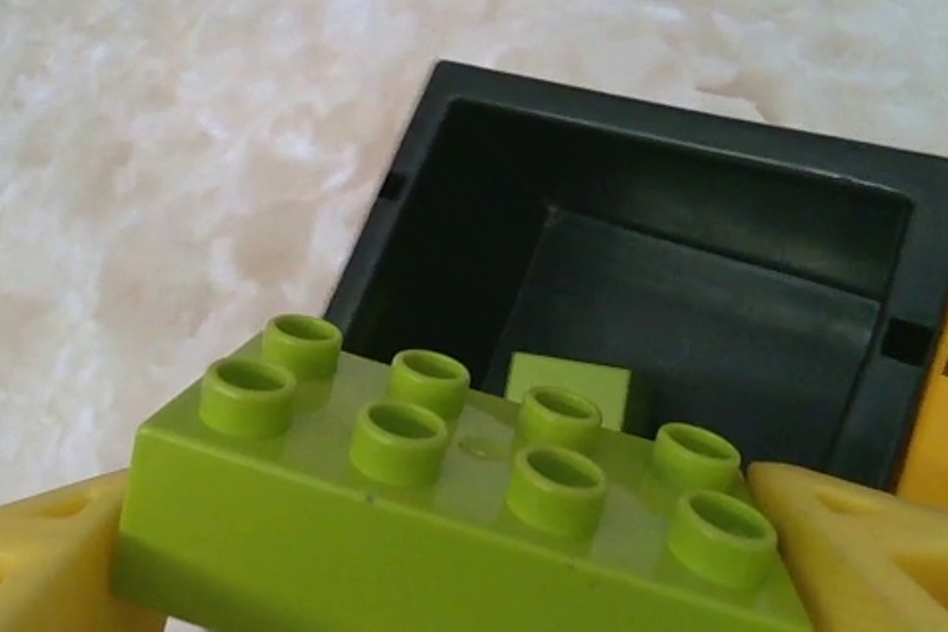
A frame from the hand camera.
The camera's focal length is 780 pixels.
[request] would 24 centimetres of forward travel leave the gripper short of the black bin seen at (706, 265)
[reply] Nope.
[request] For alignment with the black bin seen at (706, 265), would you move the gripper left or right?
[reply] Right.
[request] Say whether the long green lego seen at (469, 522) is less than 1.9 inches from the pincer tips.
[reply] Yep.
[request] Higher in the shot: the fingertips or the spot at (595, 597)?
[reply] The fingertips.
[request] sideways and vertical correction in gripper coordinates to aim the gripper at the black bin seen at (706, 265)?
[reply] Right 7.5 centimetres; down 3.9 centimetres.
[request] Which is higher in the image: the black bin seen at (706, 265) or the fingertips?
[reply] The black bin seen at (706, 265).
